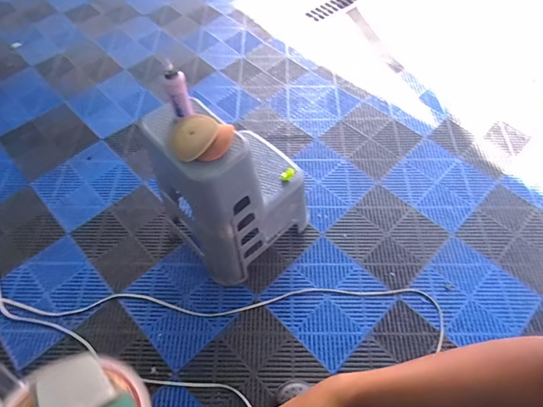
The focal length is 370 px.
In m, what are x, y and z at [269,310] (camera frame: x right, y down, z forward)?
(-0.007, 0.410, 1.407)

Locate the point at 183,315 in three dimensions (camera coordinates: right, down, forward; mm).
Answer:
(-339, 431, 1426)

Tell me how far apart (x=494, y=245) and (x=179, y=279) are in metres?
1.324

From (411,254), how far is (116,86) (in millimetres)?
1823

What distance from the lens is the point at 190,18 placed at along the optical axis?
2432 mm

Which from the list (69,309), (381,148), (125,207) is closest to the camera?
(69,309)

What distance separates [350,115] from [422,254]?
819mm

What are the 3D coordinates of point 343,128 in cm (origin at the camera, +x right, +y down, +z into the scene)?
(37.2, -38.9, 191.5)

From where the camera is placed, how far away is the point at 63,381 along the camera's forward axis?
34.5 cm

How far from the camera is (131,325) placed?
55.48 inches

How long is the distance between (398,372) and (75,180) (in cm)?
178.3

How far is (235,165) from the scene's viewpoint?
103.9 centimetres

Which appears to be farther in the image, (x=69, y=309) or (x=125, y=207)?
(x=125, y=207)

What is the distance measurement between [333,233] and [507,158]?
970 mm

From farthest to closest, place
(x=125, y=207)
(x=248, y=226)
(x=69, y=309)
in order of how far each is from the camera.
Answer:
(x=125, y=207) > (x=69, y=309) > (x=248, y=226)

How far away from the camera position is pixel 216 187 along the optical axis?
41.34 inches

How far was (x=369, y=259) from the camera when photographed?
1.534 m

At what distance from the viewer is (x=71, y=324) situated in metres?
1.376

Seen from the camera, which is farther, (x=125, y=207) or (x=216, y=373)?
(x=125, y=207)

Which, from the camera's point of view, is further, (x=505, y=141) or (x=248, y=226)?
(x=505, y=141)

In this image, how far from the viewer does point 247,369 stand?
131.5 cm

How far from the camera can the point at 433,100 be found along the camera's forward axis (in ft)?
6.309

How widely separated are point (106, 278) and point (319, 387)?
129.9 centimetres
